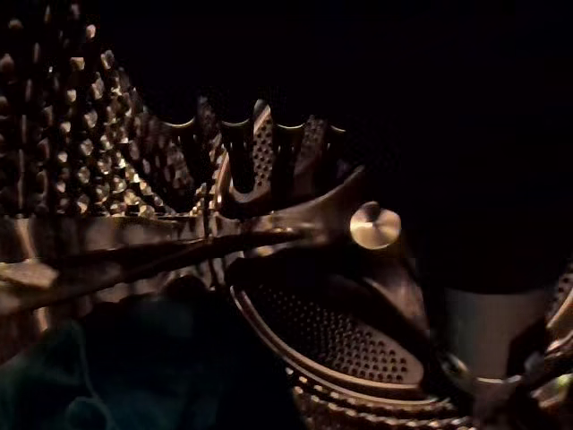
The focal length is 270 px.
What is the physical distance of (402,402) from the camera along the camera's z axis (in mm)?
113

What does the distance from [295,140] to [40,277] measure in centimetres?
12.1

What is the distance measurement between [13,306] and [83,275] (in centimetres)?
2.9

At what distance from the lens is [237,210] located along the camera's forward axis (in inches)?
5.84

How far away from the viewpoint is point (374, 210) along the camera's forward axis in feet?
0.440

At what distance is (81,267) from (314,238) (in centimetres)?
10.7

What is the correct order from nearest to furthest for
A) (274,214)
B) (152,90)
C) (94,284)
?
(152,90) → (94,284) → (274,214)

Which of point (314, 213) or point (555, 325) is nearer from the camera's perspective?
point (555, 325)

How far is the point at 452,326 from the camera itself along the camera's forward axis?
0.072 metres

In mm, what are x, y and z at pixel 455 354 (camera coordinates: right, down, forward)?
(48, 37, 77)

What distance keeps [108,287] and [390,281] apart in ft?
0.422

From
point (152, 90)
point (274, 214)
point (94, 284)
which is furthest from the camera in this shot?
point (274, 214)

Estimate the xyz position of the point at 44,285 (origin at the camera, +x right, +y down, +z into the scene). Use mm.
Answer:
(-103, 25, 113)

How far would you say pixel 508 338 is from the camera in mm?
67

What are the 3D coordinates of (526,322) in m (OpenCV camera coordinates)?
(0.057, 0.023, 0.063)

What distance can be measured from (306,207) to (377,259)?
44mm

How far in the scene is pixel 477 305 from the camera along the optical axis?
6.6cm

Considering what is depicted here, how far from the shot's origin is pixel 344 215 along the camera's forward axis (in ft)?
0.456

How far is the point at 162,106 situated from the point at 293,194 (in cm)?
7.5

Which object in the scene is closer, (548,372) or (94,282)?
(548,372)

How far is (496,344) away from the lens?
0.069 metres

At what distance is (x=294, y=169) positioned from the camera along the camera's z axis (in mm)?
118
